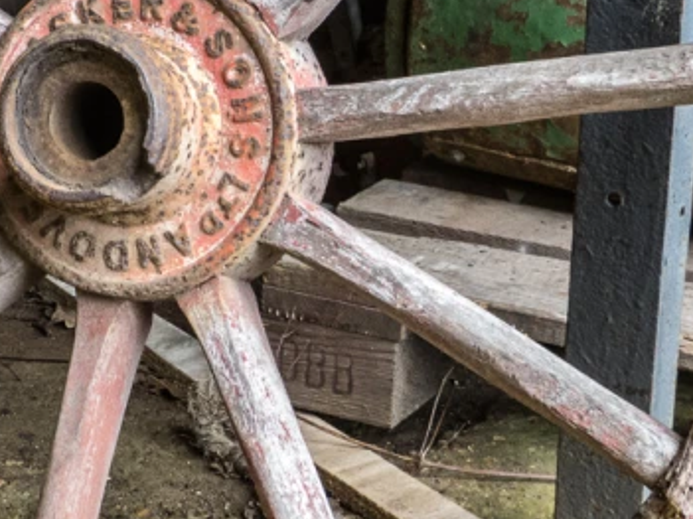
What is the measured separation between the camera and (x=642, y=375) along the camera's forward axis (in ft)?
8.07

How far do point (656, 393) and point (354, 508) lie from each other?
65 cm

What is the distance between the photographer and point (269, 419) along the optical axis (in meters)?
2.20

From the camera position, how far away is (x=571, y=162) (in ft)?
10.5

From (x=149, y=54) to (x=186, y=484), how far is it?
1.16 meters

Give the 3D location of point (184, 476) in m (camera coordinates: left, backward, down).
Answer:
(0.31, -2.99, 0.42)

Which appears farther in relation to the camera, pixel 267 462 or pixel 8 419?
pixel 8 419

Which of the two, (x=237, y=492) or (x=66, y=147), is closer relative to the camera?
(x=66, y=147)

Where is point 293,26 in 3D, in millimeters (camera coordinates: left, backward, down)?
(74, -2173, -325)

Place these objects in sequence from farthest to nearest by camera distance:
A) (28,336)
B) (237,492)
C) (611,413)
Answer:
1. (28,336)
2. (237,492)
3. (611,413)

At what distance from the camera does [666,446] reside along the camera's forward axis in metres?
1.96

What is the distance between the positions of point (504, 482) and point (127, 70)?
4.45 feet

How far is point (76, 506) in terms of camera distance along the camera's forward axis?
2.24 m

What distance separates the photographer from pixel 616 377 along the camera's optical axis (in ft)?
8.15

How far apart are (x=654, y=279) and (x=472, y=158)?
1.01 metres

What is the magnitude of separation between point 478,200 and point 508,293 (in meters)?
0.48

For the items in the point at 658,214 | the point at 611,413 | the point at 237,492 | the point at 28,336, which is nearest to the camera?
the point at 611,413

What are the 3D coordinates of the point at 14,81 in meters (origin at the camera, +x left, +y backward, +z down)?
(0.45, -2.09, -0.24)

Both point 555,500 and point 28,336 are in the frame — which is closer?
point 555,500

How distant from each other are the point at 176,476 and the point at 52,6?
3.58 feet

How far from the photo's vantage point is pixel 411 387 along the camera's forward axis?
9.91 ft

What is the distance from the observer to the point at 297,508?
2180 mm

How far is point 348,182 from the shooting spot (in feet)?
13.1
